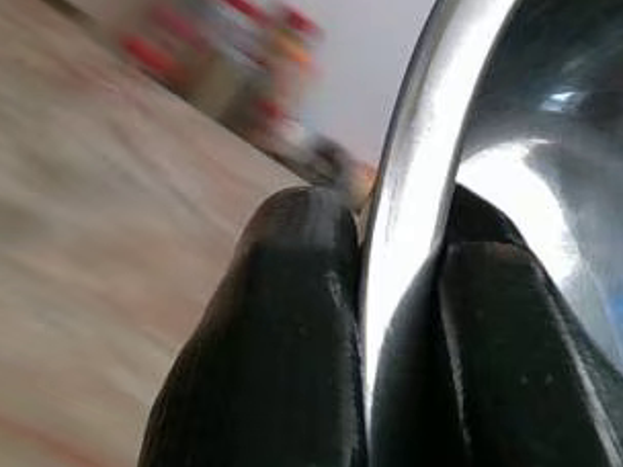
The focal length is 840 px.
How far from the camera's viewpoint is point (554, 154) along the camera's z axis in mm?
149

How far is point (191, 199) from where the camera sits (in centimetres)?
80.1

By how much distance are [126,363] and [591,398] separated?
44.3 cm

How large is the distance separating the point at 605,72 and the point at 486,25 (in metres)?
0.071

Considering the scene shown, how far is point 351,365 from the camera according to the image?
6.3cm

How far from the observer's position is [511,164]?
143 millimetres

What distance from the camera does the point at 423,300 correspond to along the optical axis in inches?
2.88

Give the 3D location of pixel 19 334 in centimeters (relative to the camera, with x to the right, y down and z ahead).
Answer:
(-15.4, 5.3, 44.4)

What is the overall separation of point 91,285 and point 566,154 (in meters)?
0.428

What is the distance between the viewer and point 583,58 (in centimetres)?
14.0

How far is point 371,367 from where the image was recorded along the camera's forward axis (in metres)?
0.070

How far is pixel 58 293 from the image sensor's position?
19.68 inches

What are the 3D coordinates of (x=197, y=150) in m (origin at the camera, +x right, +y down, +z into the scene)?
(-0.127, -0.093, 0.925)

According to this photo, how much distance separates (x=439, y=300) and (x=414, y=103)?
0.064 ft

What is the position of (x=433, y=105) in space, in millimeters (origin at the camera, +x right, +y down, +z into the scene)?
(12, -12, 78)

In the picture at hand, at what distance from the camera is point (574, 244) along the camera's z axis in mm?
151
